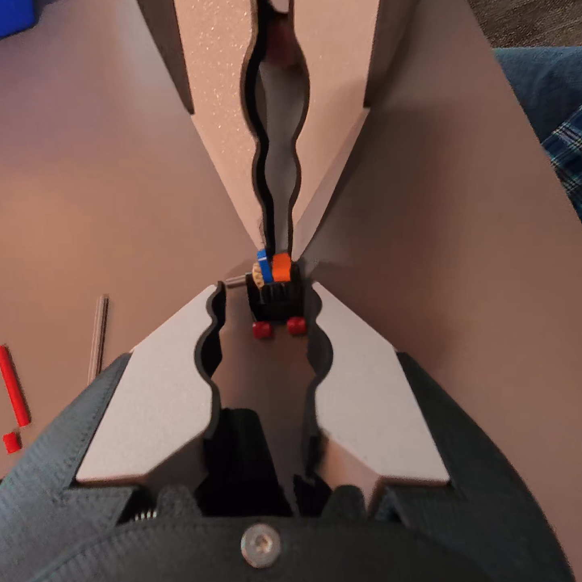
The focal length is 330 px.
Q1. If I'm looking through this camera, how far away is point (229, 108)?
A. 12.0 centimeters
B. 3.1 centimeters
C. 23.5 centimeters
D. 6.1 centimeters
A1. A

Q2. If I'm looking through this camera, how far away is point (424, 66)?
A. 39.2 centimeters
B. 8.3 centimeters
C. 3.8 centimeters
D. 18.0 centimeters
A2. D

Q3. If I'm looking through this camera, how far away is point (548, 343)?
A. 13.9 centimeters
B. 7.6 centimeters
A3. A

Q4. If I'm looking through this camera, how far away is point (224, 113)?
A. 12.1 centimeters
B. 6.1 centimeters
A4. A

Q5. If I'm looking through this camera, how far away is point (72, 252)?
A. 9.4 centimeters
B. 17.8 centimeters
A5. B

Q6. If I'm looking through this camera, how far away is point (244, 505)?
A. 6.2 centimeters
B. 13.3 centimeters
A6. B

